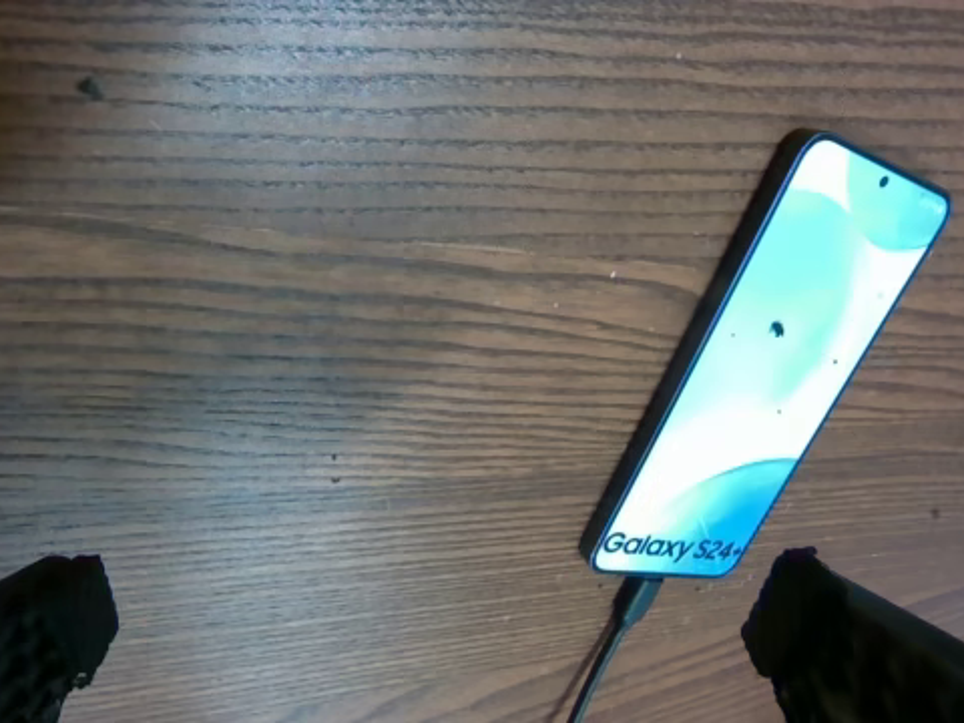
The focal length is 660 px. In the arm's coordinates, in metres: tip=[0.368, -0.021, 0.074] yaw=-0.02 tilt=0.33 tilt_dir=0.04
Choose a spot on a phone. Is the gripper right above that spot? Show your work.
Phone: at (842, 219)
Where the gripper would land: (295, 363)
Error right in the picture: about 0.166 m
Error up in the picture: about 0.028 m
Picture right, in the arm's axes = (cos(yaw), sin(yaw)) = (cos(-0.02), sin(-0.02)) = (1.000, -0.020)
Picture up, in the arm's axes = (-sin(yaw), cos(yaw)) = (0.020, 1.000)
Move = error right * picture right + error up * picture up = 0.166 * (1.000, -0.020) + 0.028 * (0.020, 1.000) = (0.167, 0.025) m
Goal = tip + move = (0.368, -0.021) + (0.167, 0.025) = (0.535, 0.004) m
Length of the move = sqrt(0.167^2 + 0.025^2) = 0.169 m
Lined up (within 0.02 m)? 0.169 >= 0.02, so no
